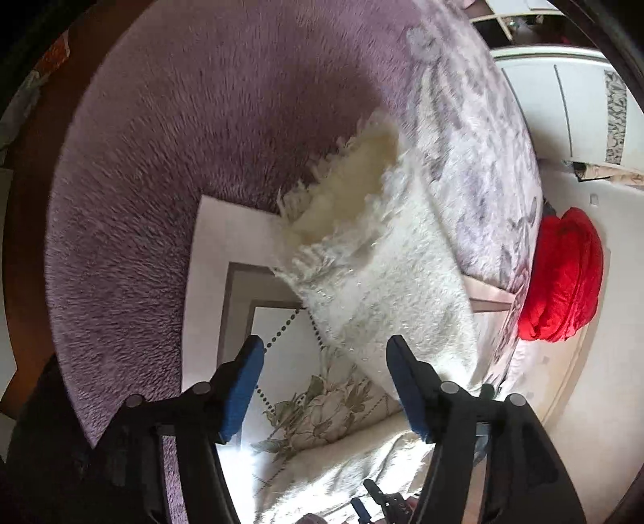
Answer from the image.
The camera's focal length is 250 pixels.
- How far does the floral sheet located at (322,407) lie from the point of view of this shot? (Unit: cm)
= 20.5
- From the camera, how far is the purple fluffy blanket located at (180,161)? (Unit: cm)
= 10.9
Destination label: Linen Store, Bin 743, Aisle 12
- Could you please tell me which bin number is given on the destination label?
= Bin 743
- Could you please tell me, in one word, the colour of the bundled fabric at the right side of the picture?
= Red
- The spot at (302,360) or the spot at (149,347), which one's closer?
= spot at (149,347)
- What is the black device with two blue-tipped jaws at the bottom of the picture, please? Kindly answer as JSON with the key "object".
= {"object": "gripper"}
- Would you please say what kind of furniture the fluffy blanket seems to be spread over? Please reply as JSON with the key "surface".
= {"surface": "bed"}
